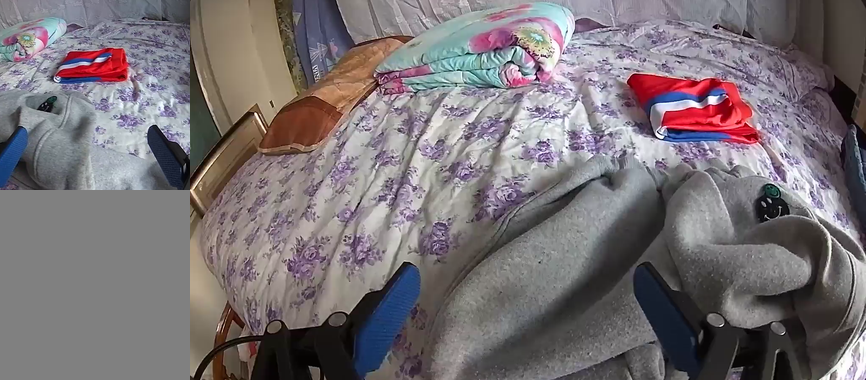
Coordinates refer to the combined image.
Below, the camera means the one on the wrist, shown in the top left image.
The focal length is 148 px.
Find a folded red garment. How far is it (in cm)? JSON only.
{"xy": [94, 65], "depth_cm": 45.1}
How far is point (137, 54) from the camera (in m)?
0.59
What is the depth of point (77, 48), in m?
0.69
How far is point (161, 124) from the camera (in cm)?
27.4
